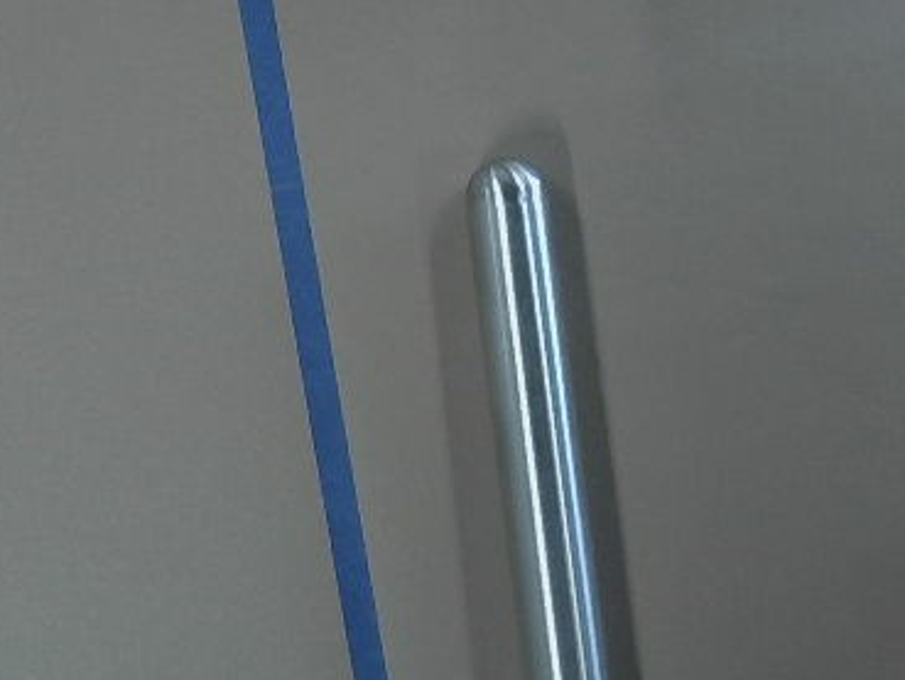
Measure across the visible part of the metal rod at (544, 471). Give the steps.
Real size ≈ 2.2 cm
Endpoints: (504, 476), (580, 467)
Size in pixels = sqrt((580 - 504)^2 + (476 - 467)^2) = 77 px
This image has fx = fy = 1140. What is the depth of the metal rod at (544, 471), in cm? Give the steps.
Depth = focal length * real size / size in pixels = 1140 * 2.2 / 77 = 32.6 cm
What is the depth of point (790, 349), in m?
0.35
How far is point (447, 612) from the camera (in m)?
0.34
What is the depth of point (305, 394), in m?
0.34
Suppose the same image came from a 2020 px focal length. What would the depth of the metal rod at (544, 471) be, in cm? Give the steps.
Depth = focal length * real size / size in pixels = 2020 * 2.2 / 77 = 57.7 cm
